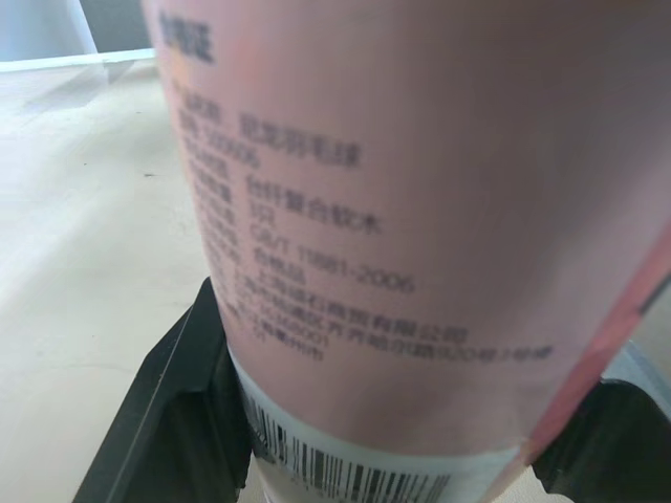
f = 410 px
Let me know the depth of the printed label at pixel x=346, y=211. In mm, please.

44 millimetres

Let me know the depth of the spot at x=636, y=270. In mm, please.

48 millimetres

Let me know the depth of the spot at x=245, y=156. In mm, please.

46 millimetres

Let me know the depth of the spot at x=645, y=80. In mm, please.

36 millimetres

